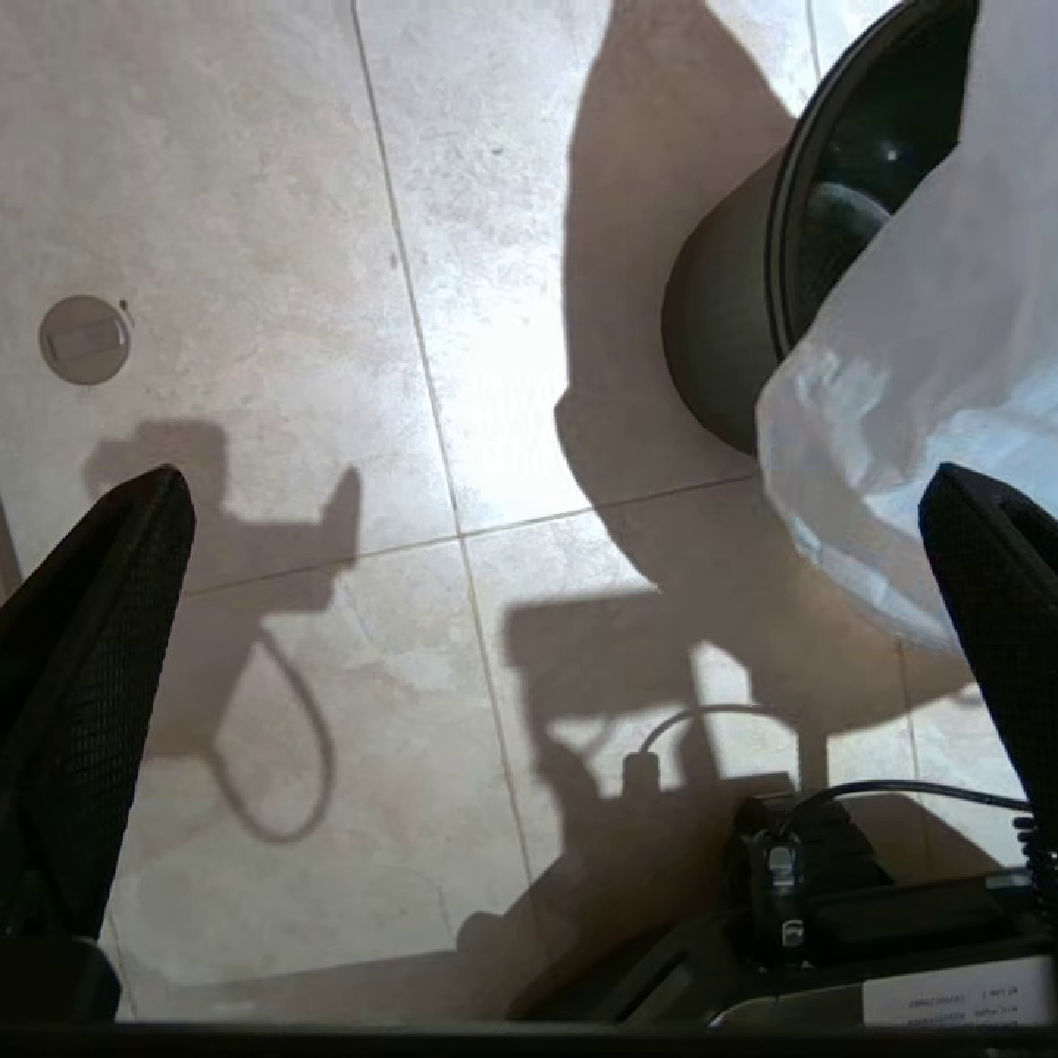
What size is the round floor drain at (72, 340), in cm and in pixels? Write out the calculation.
Real size ≈ 6.1 cm
Edges: (38, 340), (131, 340)
Size in the image = 131 - 38 = 93 px
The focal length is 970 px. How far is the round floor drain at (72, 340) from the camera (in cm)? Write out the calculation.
Distance = focal length · real size / size in the image = 970 · 6.1 / 93 = 63.6 cm
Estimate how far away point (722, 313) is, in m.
0.539
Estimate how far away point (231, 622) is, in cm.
67.9
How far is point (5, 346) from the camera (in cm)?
64.2
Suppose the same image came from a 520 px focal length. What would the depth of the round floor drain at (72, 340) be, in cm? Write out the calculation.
Distance = focal length · real size / size in the image = 520 · 6.1 / 93 = 34.1 cm
